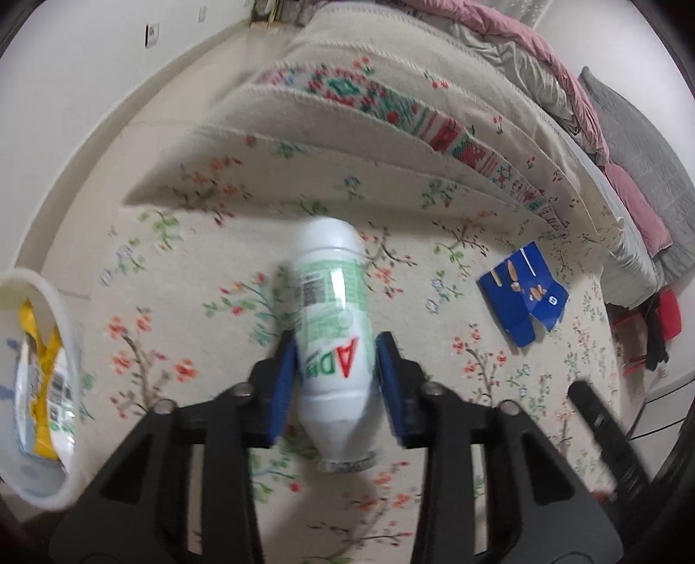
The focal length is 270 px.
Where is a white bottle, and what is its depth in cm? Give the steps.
Pixel: (332, 313)
Edges: (297, 346), (374, 341)
Size in pixels = √((374 - 297)² + (346 - 341)²) = 77 px
Physical size ≈ 3.2 cm
Depth = focal length · physical size / size in pixels = 270 · 3.2 / 77 = 11.2 cm
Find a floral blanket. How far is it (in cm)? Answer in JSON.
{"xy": [195, 242], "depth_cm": 13.8}
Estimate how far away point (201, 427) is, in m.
0.06
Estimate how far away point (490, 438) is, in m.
0.06
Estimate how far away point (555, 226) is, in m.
0.23
